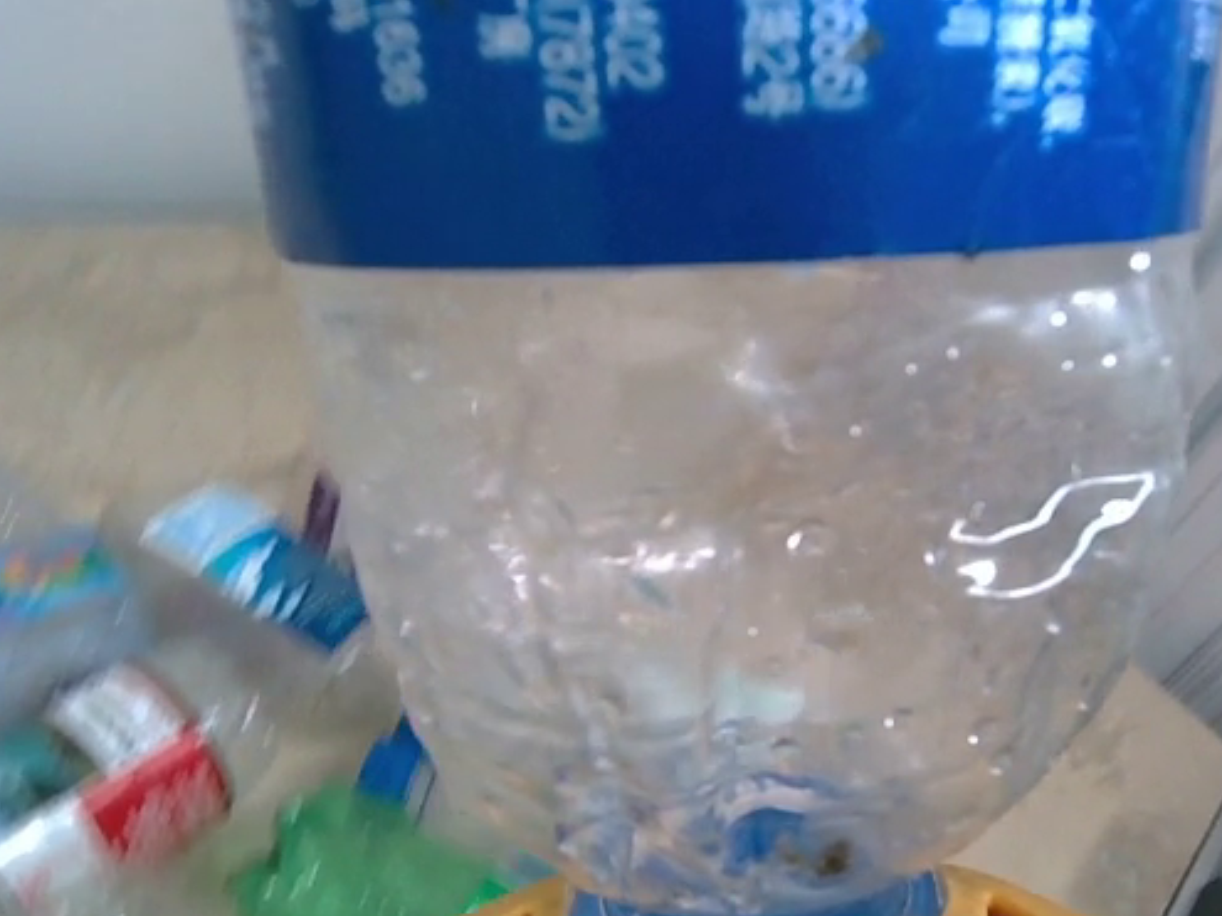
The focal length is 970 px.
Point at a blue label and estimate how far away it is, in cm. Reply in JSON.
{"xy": [275, 576], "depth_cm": 36.9}
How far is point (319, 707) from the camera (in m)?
0.371
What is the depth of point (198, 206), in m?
0.719
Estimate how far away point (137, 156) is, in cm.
66.5
